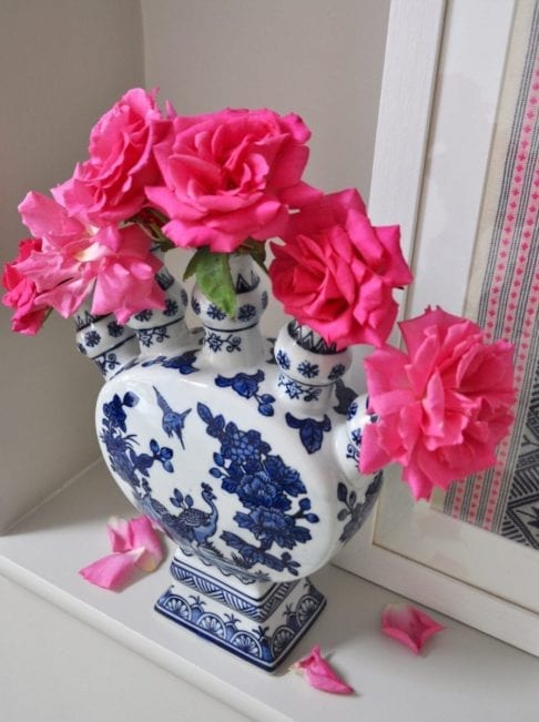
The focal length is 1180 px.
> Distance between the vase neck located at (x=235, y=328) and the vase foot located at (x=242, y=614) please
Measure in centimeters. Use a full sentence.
The real-world distance between the vase neck located at (x=235, y=328) and the vase foot located at (x=242, y=614) is approximately 18.5 cm.
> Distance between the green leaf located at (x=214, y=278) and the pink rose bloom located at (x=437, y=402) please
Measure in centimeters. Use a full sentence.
The real-world distance between the green leaf located at (x=214, y=278) and the pink rose bloom located at (x=437, y=402) is approximately 12.0 cm.
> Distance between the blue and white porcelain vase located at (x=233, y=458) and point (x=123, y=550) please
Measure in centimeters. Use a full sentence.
The real-world distance between the blue and white porcelain vase located at (x=233, y=458) and point (x=123, y=550) is approximately 18.8 cm.
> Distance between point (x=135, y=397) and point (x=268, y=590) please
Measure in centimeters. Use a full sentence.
The real-world distance between point (x=135, y=397) and point (x=268, y=590) is approximately 14.3 cm.
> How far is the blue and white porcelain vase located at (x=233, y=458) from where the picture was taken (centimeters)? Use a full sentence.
From where the picture was taken, the blue and white porcelain vase located at (x=233, y=458) is about 60.9 cm away.
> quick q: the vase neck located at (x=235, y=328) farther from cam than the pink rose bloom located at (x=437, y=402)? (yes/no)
Yes
